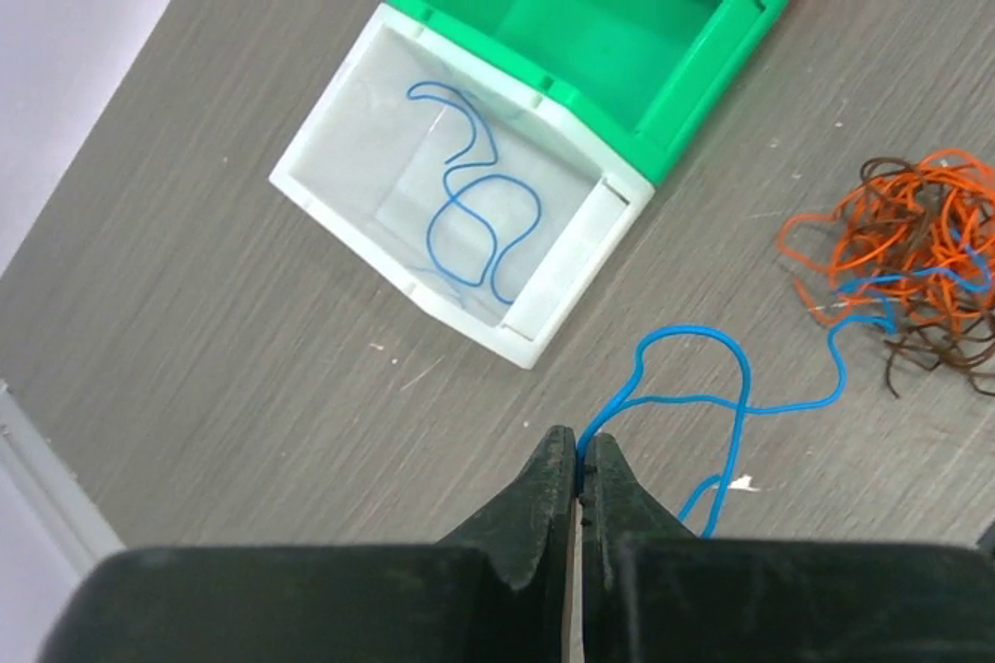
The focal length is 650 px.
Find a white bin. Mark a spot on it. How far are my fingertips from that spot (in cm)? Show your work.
Where the fingertips would meet: at (575, 442), depth ≈ 14.9 cm
White bin: at (371, 154), depth ≈ 40.3 cm
Forward = object depth - fingertip depth = 40.3 - 14.9 = 25.4 cm
Right of the fingertips ≈ -13.1 cm
Down from the fingertips ≈ -14.9 cm
Straight-line distance = sqrt(forward^2 + right^2 + down^2) = sqrt(25.4^2 + (-13.1)^2 + (-14.9)^2) = 32.2 cm
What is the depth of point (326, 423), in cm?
43.0
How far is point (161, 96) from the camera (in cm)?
52.9
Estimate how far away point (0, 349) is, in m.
0.556
